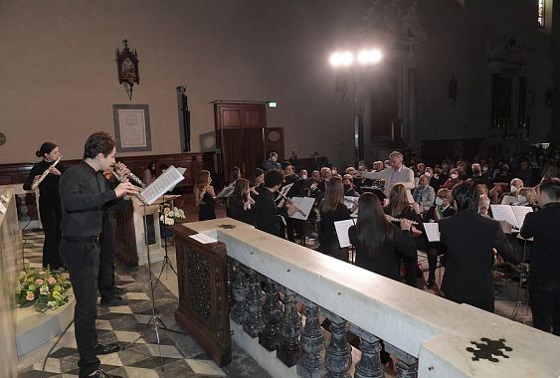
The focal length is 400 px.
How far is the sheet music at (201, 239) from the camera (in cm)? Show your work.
Edge pixels: (189, 236), (218, 241)
Actual size ≈ 23.1 cm
Size in pixels = sqrt((218 - 189)^2 + (241 - 236)^2) = 29 px
Depth = focal length * actual size / size in pixels = 400 * 23.1 / 29 = 318.6 cm
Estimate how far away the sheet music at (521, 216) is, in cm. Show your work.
Edge pixels: (519, 205), (519, 229)
Actual size ≈ 27.7 cm
Size in pixels = 229 - 205 = 24 px
Depth = focal length * actual size / size in pixels = 400 * 27.7 / 24 = 461.7 cm
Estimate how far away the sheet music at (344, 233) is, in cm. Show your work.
Edge pixels: (344, 220), (344, 247)
Actual size ≈ 30.1 cm
Size in pixels = 247 - 220 = 27 px
Depth = focal length * actual size / size in pixels = 400 * 30.1 / 27 = 445.9 cm
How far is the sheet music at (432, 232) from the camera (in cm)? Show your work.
Edge pixels: (431, 222), (431, 242)
Actual size ≈ 23.1 cm
Size in pixels = 242 - 222 = 20 px
Depth = focal length * actual size / size in pixels = 400 * 23.1 / 20 = 462.0 cm
